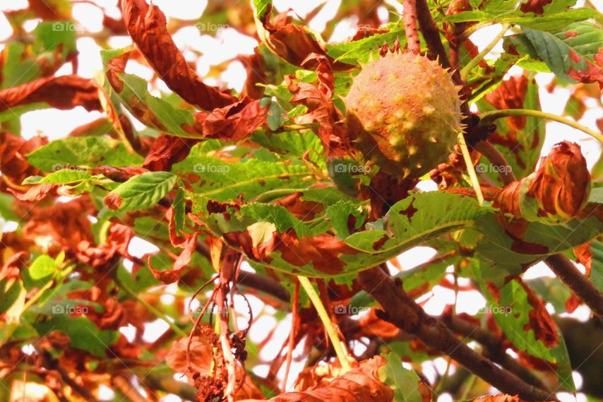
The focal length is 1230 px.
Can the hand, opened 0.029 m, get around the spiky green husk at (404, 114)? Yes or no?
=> No.
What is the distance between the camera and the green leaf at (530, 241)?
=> Approximately 0.514 m.
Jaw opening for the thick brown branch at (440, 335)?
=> Approximately 0.012 m.
